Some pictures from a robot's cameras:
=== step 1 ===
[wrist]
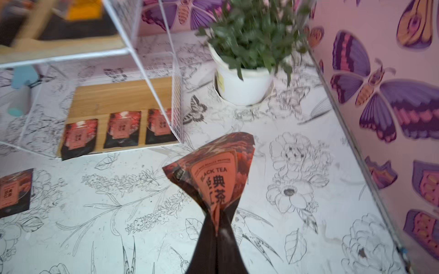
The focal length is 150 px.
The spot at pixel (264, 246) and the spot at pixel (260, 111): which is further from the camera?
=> spot at pixel (260, 111)
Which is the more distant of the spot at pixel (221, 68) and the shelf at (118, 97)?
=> shelf at (118, 97)
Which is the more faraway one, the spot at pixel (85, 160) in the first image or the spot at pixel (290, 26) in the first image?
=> spot at pixel (85, 160) in the first image
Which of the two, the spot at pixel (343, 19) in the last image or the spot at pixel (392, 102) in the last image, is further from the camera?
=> spot at pixel (343, 19) in the last image
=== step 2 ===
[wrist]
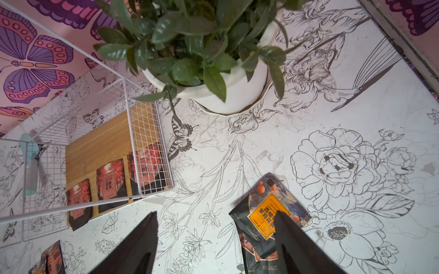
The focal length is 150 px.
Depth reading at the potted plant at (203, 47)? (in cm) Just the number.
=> 11.0
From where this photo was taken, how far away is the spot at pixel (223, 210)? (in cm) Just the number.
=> 25.9
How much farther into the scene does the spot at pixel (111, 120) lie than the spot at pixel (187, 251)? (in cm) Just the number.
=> 10.1
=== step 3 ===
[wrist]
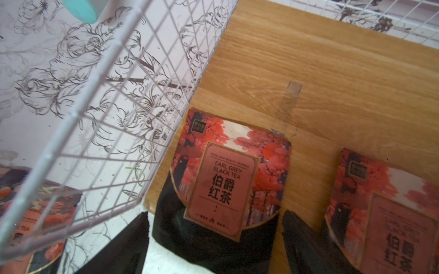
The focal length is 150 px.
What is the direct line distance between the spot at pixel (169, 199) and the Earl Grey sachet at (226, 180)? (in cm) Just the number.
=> 4.1
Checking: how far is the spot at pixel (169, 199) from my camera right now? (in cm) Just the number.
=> 10.7
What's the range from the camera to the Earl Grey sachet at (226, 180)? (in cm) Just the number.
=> 10.5
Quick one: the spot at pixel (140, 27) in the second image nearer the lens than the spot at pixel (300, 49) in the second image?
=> Yes
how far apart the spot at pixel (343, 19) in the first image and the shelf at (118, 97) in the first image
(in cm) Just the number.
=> 62.5
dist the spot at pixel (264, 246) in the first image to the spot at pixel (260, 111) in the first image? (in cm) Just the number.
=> 27.7
